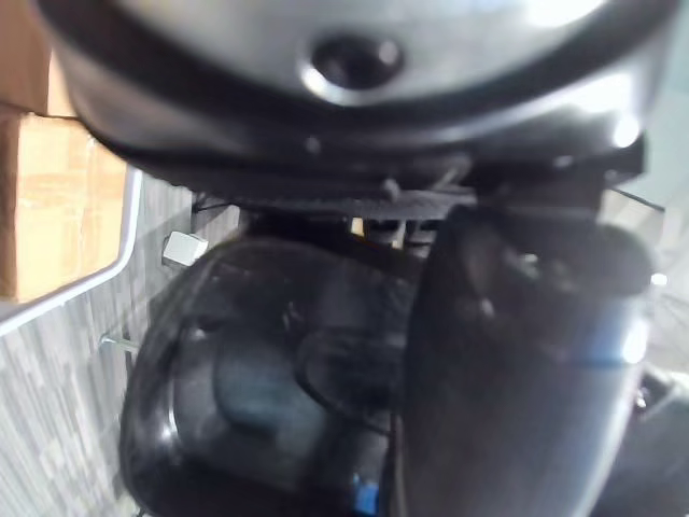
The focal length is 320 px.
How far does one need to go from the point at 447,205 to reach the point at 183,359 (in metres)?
0.08

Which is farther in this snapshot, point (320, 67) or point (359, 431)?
point (359, 431)

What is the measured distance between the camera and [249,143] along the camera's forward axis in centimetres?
4.8

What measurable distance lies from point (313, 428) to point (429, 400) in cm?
4.8

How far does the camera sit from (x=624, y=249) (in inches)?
1.80

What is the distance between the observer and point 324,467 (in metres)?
0.10

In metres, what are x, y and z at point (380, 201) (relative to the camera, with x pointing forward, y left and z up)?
(0.064, -0.004, 0.015)

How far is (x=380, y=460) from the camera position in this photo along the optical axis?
0.305 feet

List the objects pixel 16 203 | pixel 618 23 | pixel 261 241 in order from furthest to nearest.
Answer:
pixel 16 203, pixel 261 241, pixel 618 23

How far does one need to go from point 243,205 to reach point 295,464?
0.08m

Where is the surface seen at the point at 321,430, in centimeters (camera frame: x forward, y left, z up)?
(9.7, 1.1, -4.5)

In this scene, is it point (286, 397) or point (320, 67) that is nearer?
point (320, 67)

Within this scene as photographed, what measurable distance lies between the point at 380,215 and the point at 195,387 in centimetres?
7.1

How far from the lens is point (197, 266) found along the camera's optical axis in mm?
86

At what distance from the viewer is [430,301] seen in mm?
62

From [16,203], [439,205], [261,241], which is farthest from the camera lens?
[16,203]

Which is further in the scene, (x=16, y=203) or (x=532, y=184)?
(x=16, y=203)

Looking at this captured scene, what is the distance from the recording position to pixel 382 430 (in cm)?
9.3

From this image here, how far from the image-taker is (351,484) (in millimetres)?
95

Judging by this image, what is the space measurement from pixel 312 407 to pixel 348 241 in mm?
50

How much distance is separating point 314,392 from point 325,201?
5.5 centimetres

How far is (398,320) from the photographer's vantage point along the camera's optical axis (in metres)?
0.09

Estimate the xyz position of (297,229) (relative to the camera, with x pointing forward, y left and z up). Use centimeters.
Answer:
(9.0, 1.7, 1.4)
